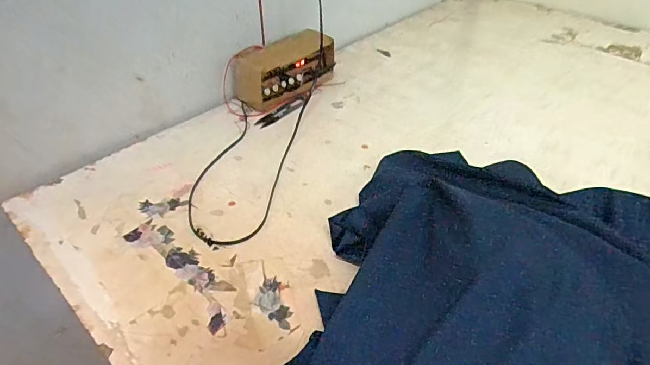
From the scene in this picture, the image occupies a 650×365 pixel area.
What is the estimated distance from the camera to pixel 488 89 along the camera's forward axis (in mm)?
759

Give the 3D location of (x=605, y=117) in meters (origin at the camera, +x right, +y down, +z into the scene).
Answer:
(0.469, -0.110, 0.705)

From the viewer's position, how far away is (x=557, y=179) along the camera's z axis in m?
0.574

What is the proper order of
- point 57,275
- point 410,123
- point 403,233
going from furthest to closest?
point 410,123 → point 57,275 → point 403,233

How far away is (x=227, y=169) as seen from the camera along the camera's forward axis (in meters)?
0.595

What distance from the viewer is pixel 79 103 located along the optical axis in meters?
0.573

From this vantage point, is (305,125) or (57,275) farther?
(305,125)

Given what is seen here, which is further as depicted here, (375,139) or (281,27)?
(281,27)

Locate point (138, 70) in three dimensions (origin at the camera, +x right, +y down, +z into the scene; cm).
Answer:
(-26.9, -16.1, 60.8)

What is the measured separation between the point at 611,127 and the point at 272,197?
0.557 metres

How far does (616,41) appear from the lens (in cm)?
91.0

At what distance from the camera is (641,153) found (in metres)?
0.623

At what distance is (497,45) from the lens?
2.911 ft

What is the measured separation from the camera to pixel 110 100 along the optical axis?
60.7 centimetres

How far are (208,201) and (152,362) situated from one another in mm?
212

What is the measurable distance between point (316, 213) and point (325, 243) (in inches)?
2.00

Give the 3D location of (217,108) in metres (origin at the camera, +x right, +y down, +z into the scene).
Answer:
(-0.179, -0.123, 0.705)

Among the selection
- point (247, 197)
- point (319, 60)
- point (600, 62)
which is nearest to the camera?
point (247, 197)

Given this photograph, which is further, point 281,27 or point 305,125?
point 281,27

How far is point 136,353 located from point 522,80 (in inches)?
29.82

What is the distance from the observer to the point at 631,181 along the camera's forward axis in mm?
577

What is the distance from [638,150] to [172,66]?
0.713 meters

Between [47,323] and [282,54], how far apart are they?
0.660 metres
